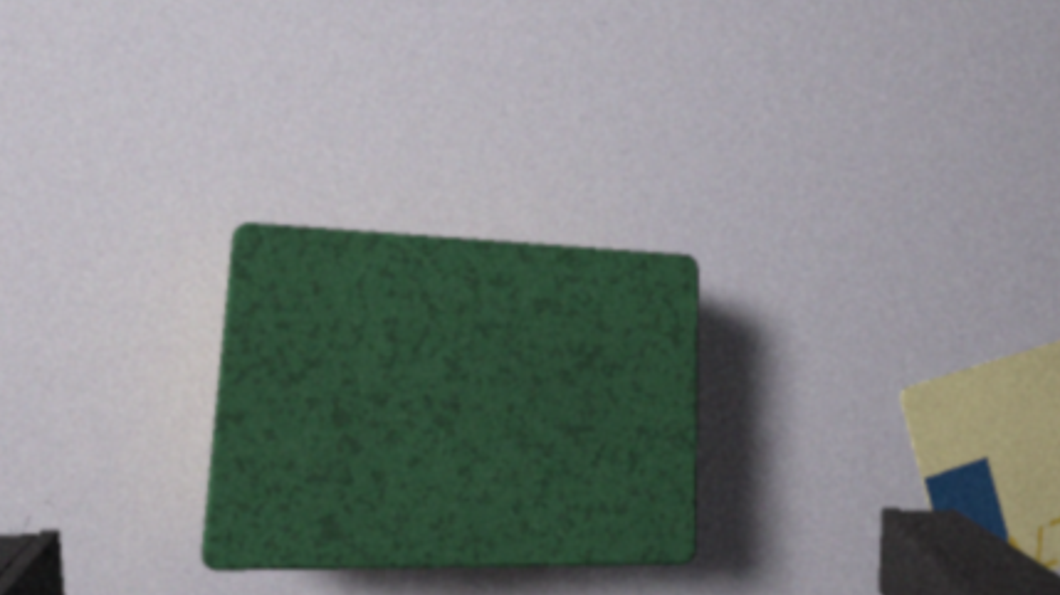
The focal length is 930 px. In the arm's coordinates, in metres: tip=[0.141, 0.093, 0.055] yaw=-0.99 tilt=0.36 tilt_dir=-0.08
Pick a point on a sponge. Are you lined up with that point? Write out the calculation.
Sponge: pixel (450, 403)
Where the gripper would land: (403, 482)
Offset right in the picture: about 0.009 m
Offset up in the picture: about 0.014 m
Picture right, in the arm's axes = (cos(yaw), sin(yaw)) = (cos(-0.99), sin(-0.99)) = (0.549, -0.836)
Picture up, in the arm's axes = (-sin(yaw), cos(yaw)) = (0.836, 0.549)
Move = offset right * picture right + offset up * picture up = 0.009 * (0.549, -0.836) + 0.014 * (0.836, 0.549) = (0.017, 0.000) m
Target = tip + move = (0.141, 0.093) + (0.017, 0.000) = (0.158, 0.093) m
Length of the move = sqrt(0.017^2 + 0.000^2) = 0.017 m
Lined up (within 0.02 m)? 0.017 < 0.02, so yes
